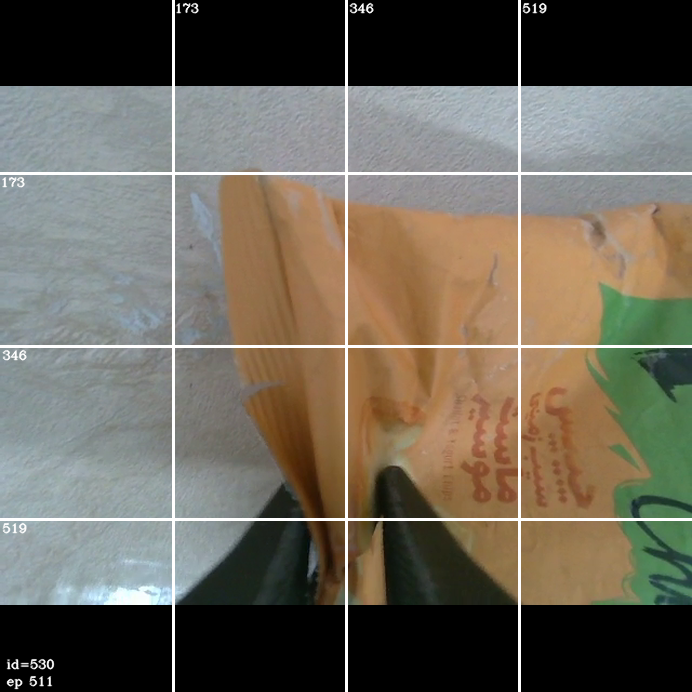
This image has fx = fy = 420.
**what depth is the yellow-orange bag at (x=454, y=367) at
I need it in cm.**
It's about 9.3 cm away.

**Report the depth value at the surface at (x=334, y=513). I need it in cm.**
I'd say 7.8 cm.

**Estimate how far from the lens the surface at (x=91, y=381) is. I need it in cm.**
Looks like 9.4 cm.

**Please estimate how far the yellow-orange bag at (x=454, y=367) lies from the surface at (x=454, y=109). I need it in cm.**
~6.3 cm

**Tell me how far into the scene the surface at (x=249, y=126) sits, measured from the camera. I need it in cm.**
Somewhere near 9.3 cm.

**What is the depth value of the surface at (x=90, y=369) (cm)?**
The camera is 9.3 cm from the surface at (x=90, y=369).

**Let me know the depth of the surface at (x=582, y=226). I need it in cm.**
It's 10.1 cm away.

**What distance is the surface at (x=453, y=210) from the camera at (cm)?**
Close to 10.5 cm.

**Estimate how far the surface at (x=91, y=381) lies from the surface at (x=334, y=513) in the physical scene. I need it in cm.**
Approximately 6.1 cm.

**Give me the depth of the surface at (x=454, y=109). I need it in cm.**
Somewhere near 10.2 cm.

